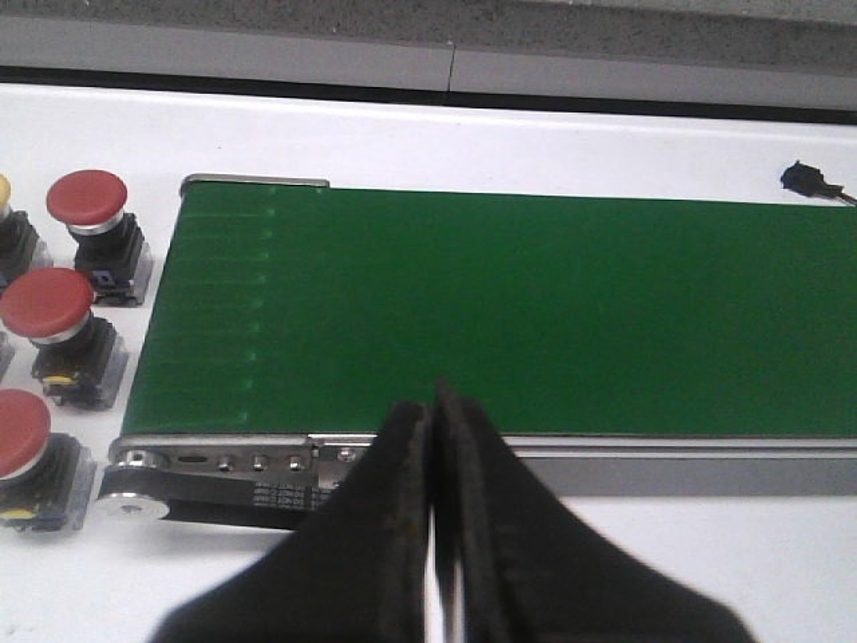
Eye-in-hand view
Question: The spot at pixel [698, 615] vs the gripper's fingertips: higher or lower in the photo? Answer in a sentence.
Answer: The spot at pixel [698, 615] is lower in the photo.

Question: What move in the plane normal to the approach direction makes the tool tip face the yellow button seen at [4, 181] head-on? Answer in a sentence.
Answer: The planar move that aligns the end effector with the yellow button seen at [4, 181] is 218 mm to the left and 5 mm up.

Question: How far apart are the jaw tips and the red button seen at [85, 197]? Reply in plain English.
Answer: Distance from the fingertips to the red button seen at [85, 197]: 299 mm.

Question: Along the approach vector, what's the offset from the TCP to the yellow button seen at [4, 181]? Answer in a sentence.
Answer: Depth-wise, along the approach, the yellow button seen at [4, 181] lies in front of the fingers by 252 mm.

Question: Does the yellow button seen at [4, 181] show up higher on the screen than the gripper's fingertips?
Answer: Yes.

